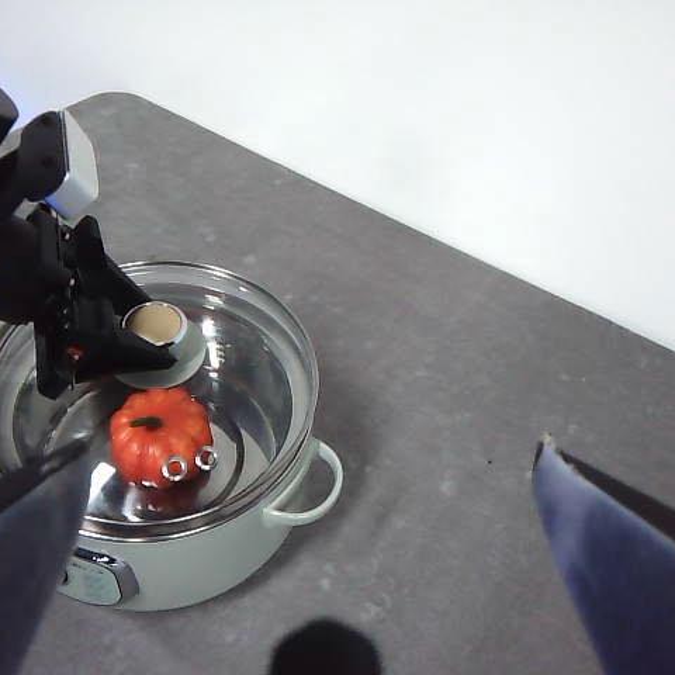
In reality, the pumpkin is 3.1 inches wide.
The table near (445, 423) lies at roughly 25.8 inches from the camera.
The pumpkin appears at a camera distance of 18.9 inches.
